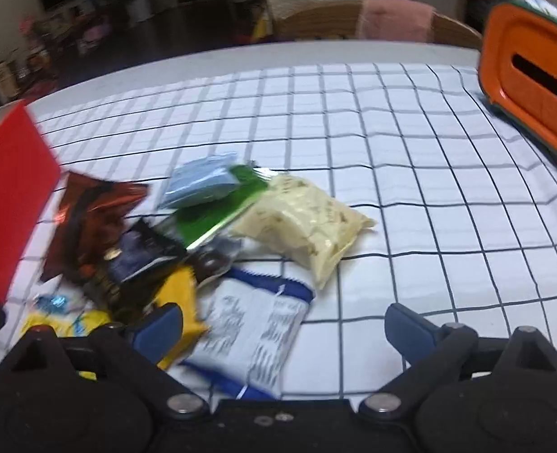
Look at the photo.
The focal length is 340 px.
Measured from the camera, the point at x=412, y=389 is 6.0cm away.
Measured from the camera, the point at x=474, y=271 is 20.3cm away.
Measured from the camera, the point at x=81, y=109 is 44.3cm away.
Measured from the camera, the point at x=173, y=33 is 290.2cm away.
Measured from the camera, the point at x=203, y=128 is 34.3cm away.
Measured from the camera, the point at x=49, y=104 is 49.6cm away.
